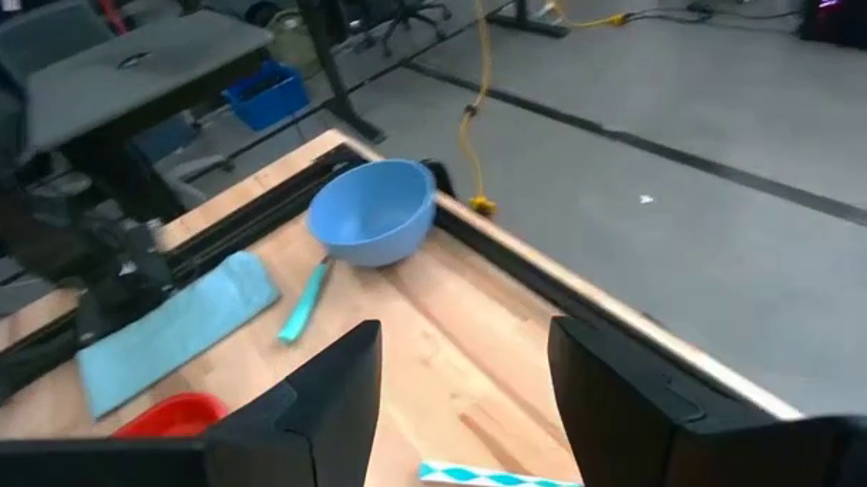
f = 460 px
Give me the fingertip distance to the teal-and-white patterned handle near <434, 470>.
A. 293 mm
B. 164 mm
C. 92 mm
A. 293 mm
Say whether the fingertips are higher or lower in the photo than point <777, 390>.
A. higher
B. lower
A. higher
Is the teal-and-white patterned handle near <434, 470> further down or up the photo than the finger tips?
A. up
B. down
B. down
